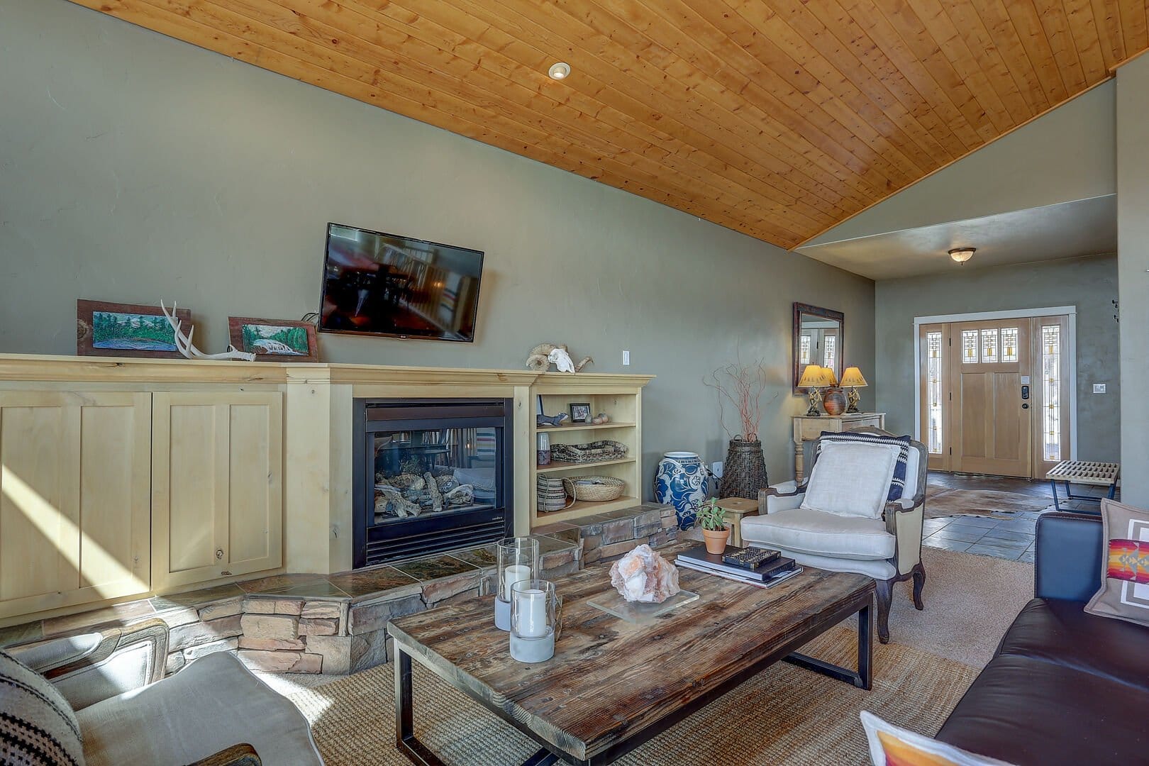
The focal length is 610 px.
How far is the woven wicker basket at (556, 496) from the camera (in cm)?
373.2
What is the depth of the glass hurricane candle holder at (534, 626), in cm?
150.7
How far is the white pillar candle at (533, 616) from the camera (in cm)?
150.7
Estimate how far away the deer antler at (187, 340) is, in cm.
254.7
